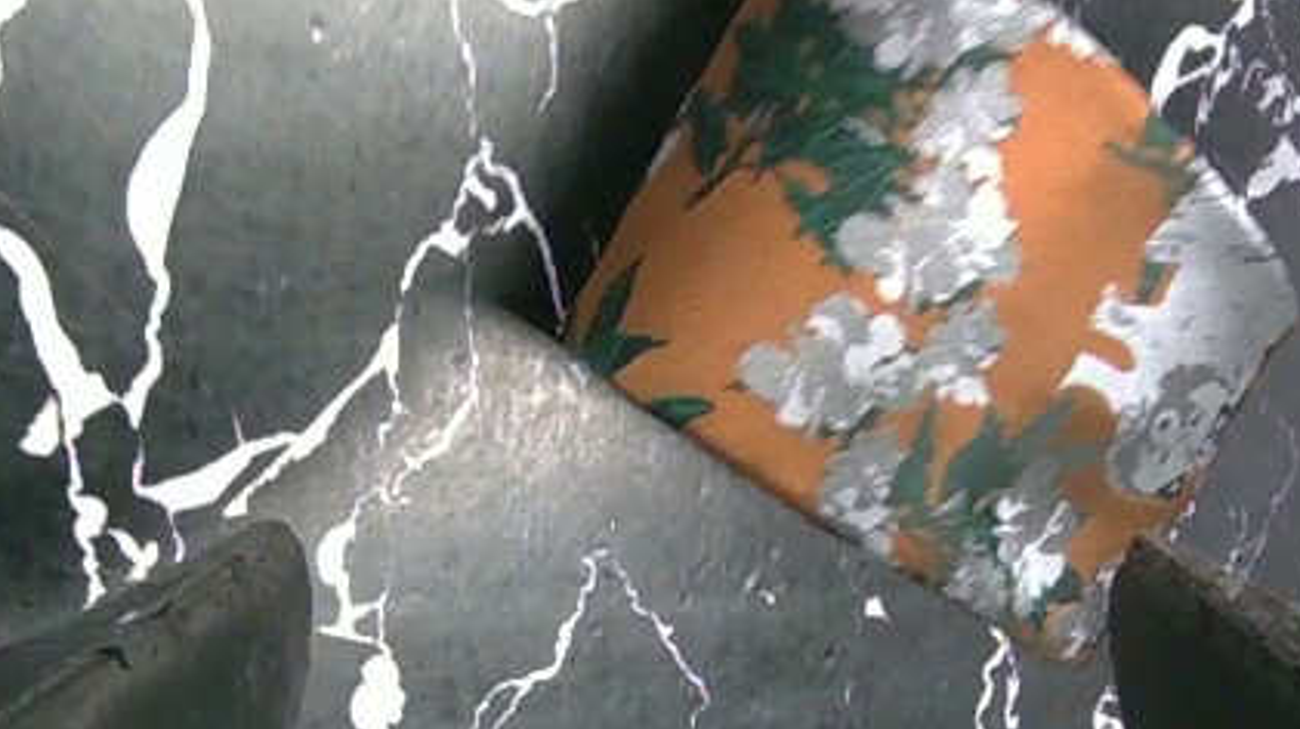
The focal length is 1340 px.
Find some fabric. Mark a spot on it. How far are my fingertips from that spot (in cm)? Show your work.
Where the fingertips would meet: pixel (704, 561), depth ≈ 14.9 cm
Fabric: pixel (937, 294), depth ≈ 17.0 cm
Forward = object depth - fingertip depth = 17.0 - 14.9 = 2.1 cm
Right of the fingertips ≈ 2.9 cm
Down from the fingertips ≈ -3.1 cm
Straight-line distance = √(forward² + right² + down²) = √(2.1² + 2.9² + (-3.1)²) = 4.7 cm
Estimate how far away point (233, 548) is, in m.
0.13
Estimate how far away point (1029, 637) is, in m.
0.20
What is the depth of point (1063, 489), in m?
0.19
